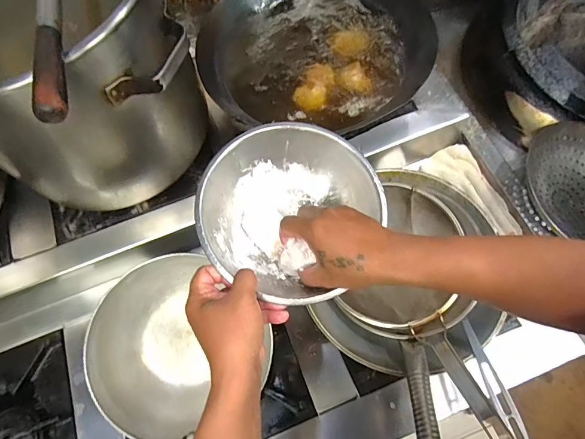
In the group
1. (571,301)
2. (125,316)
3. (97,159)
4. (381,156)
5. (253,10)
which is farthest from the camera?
(381,156)

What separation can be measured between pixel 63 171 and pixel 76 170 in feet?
0.06

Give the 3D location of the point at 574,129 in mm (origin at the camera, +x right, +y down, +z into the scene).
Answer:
(522, -167, 694)

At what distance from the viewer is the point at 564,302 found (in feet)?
1.06

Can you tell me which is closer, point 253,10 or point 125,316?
point 125,316

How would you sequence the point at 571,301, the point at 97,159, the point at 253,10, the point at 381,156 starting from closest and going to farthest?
the point at 571,301, the point at 97,159, the point at 253,10, the point at 381,156

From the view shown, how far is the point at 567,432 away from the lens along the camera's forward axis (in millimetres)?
1183

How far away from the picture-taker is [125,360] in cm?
60.0

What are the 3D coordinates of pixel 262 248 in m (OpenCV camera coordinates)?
(-0.037, 0.036, 0.470)

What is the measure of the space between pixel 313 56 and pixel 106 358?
0.61 metres

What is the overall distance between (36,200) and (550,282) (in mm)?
761

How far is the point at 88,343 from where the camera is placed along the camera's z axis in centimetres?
55.8

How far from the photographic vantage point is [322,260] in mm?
374

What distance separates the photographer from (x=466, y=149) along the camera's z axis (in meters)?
0.73

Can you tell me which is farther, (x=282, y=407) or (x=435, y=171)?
(x=435, y=171)

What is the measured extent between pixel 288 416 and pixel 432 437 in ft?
0.79

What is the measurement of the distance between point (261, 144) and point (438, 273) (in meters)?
0.26

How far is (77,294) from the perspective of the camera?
2.443ft

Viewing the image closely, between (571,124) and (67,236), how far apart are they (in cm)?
92.2

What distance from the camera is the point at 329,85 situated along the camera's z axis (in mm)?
640

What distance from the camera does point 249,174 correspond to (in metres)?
0.48

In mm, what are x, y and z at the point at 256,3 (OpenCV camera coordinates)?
(-69, -411, 714)

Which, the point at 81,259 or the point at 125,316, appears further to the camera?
the point at 81,259
